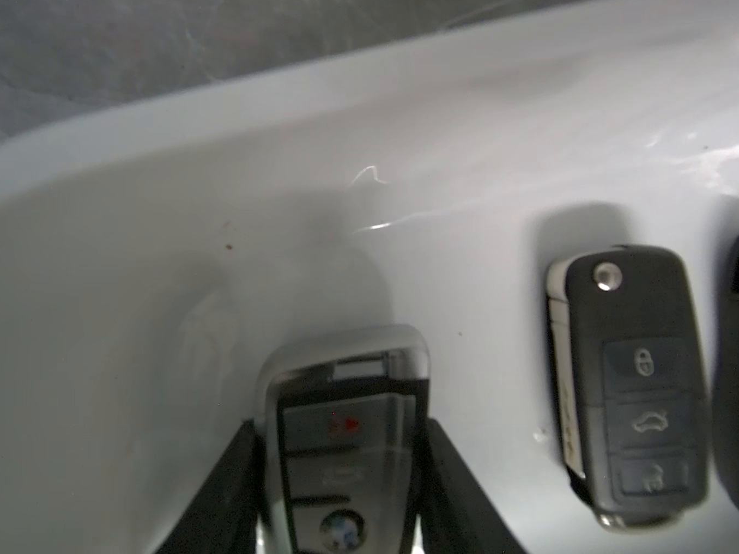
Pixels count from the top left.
how far is the hand from the black flip key at (x=629, y=369) at the finger tips
Reply in plain English.
=> The black flip key at (x=629, y=369) is 7.3 cm away.
how much the gripper must go left-right, up-down and front-back for touching the silver-faced car key at (x=342, y=387)? Reply in plain English.
=> Go 0.1 cm to the left, 2.7 cm up and 0.9 cm back.
